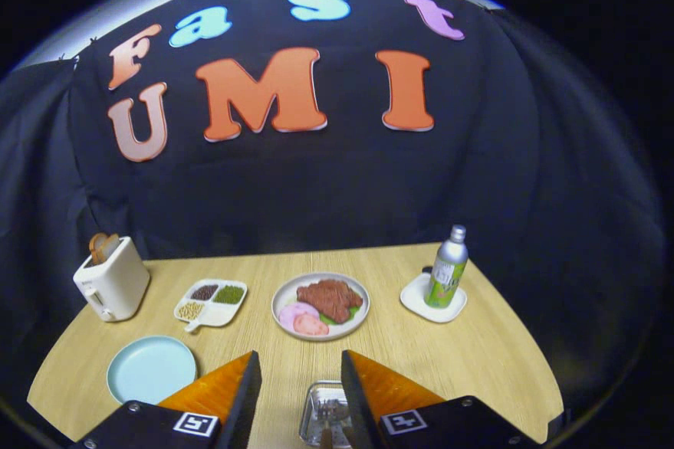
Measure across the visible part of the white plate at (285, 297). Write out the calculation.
Actual size ≈ 21.0 cm
Opposite edges: (271, 306), (369, 306)
Size in the image = 369 - 271 = 98 px
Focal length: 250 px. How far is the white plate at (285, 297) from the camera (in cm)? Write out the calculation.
Depth = focal length × actual size / size in the image = 250 × 21.0 / 98 = 53.6 cm
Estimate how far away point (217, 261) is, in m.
0.797
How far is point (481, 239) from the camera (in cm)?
74.8
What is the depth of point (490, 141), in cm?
54.3
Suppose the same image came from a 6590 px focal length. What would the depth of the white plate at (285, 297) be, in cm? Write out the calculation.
Depth = focal length × actual size / size in the image = 6590 × 21.0 / 98 = 1412.1 cm
